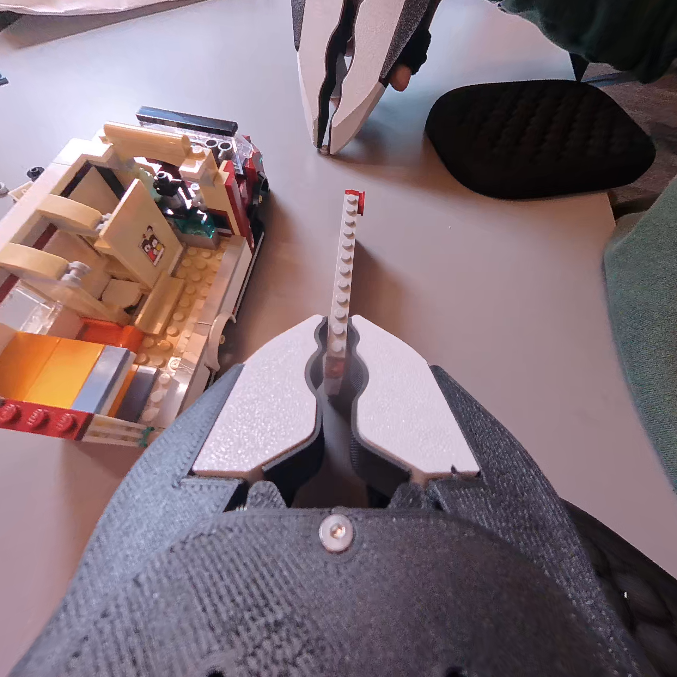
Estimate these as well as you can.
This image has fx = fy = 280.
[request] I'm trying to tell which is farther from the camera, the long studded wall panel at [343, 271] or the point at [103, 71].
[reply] Between the long studded wall panel at [343, 271] and the point at [103, 71], the more distant from the lens is the point at [103, 71].
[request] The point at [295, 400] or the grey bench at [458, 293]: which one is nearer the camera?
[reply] Comparing the point at [295, 400] with the grey bench at [458, 293], the nearer to the camera is the point at [295, 400].
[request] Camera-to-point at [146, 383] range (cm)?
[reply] From the lens, the point at [146, 383] is about 12.3 centimeters away.
